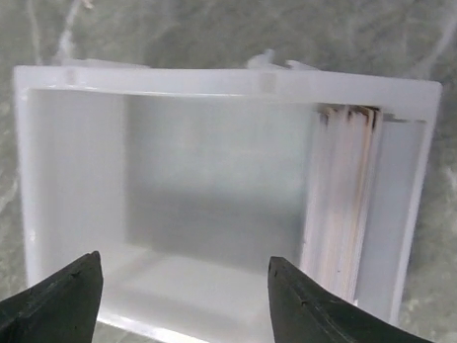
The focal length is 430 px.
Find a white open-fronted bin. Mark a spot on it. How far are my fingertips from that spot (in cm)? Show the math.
Where the fingertips would meet: at (182, 263), depth ≈ 14.9 cm
White open-fronted bin: at (201, 171), depth ≈ 25.8 cm
Ahead = object depth - fingertip depth = 25.8 - 14.9 = 10.9 cm
Right of the fingertips ≈ 0.7 cm
Down from the fingertips ≈ -4.1 cm
Distance = sqrt(ahead^2 + right^2 + down^2) = sqrt(10.9^2 + 0.7^2 + (-4.1)^2) = 11.7 cm
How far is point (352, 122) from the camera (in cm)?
16.1
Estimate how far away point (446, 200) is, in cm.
20.1
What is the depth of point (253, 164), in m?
0.241
